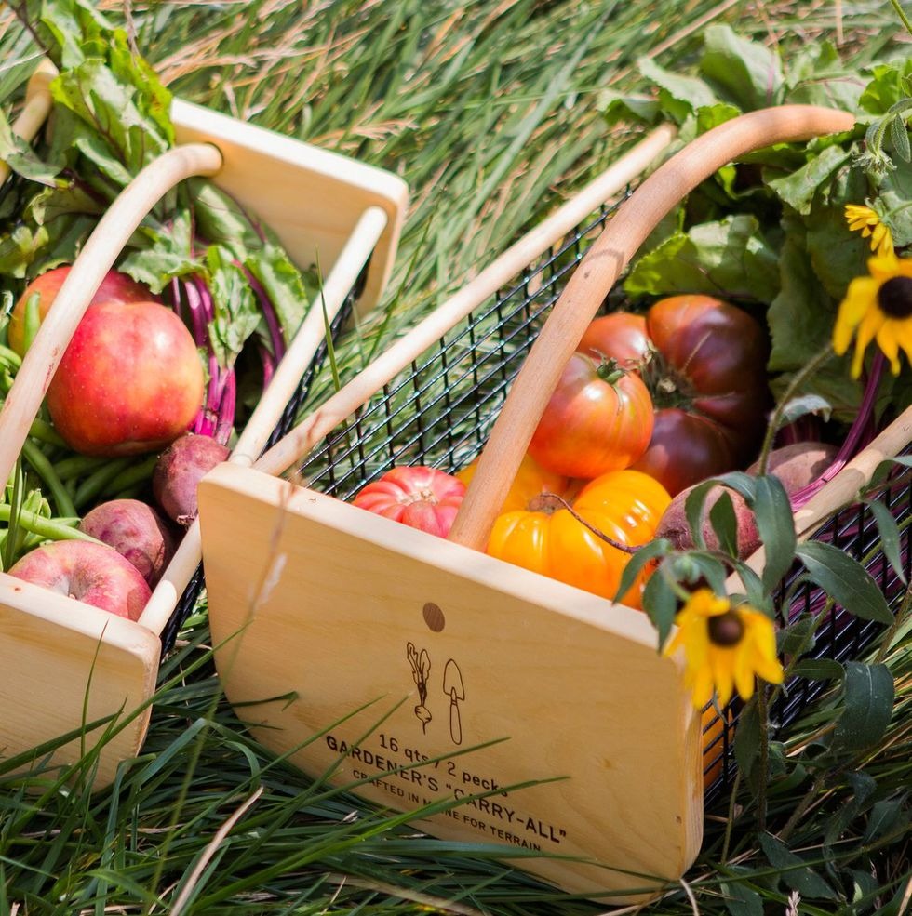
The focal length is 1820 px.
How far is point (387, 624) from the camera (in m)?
0.784
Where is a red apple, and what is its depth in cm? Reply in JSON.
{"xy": [126, 380], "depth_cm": 97.0}
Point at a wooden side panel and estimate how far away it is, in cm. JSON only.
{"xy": [452, 684], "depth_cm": 78.4}
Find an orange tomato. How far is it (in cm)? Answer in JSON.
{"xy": [577, 540], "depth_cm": 85.5}
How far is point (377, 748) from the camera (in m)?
0.835
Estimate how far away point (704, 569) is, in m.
0.664
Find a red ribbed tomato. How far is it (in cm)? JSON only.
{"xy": [692, 382], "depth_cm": 99.1}
